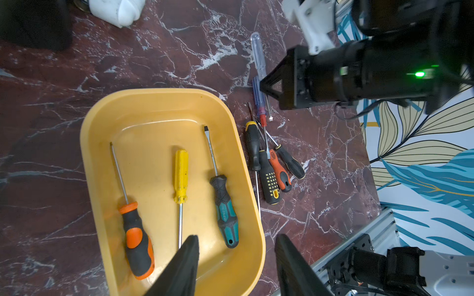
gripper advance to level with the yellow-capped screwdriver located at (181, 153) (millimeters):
136
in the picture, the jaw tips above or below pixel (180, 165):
below
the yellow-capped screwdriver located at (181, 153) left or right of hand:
left
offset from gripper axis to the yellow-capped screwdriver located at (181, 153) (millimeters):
75 to the left, 21 down
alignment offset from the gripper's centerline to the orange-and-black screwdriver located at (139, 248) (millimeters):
107 to the left, 87 down
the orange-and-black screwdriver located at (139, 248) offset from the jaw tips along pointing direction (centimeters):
5
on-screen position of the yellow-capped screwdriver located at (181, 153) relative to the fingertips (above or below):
above
